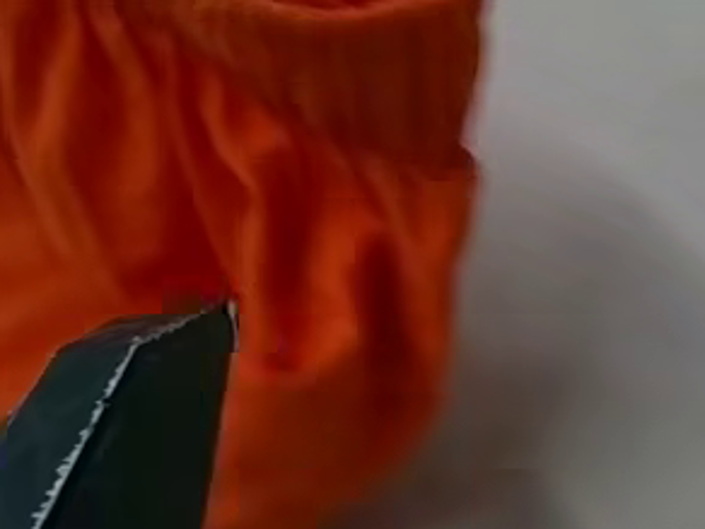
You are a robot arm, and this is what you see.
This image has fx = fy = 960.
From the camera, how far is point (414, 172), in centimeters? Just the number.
14.2

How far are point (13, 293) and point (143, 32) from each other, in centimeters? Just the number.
9.4

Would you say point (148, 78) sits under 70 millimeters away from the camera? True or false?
false

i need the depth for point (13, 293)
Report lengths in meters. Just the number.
0.236

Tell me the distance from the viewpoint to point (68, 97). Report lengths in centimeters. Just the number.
18.9

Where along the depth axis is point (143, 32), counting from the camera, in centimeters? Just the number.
16.8

